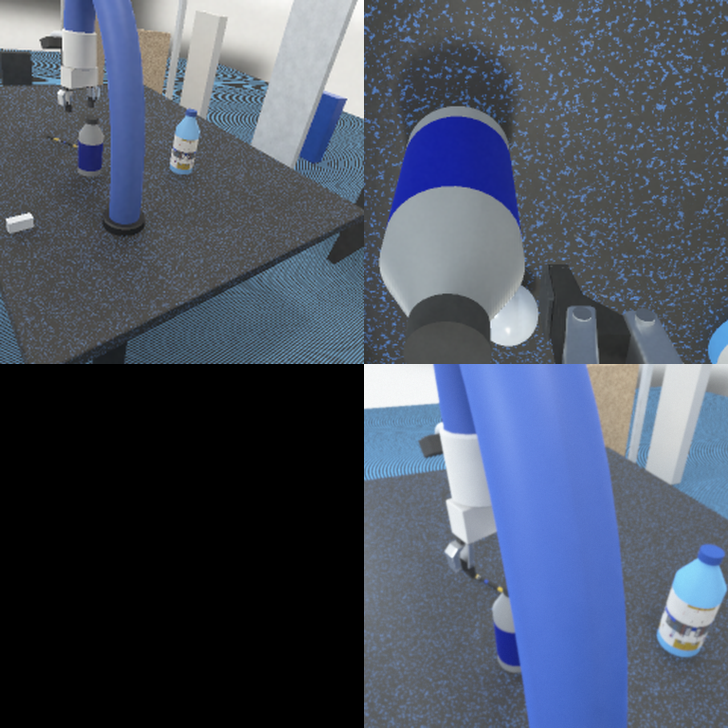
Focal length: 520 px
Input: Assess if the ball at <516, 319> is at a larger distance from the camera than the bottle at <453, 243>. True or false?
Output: True
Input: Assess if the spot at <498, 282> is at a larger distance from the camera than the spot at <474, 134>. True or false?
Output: False
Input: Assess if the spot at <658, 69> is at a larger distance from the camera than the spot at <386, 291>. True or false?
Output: False
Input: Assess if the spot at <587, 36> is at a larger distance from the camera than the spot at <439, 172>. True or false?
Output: True
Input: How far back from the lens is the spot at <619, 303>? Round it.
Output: Roughly 38cm from the viewpoint.
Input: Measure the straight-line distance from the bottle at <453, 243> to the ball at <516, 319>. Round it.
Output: Estimated: 15cm.
